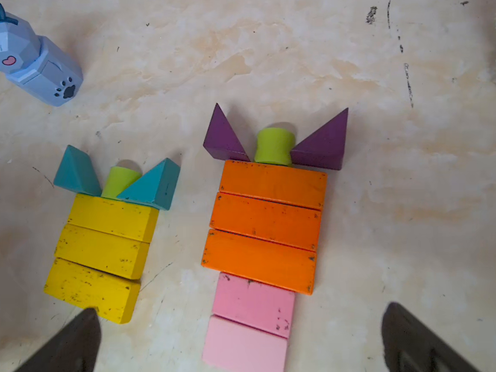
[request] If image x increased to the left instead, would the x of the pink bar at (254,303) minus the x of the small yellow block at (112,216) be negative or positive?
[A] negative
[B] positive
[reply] A
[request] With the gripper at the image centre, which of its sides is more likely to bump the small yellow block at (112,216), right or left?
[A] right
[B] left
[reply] B
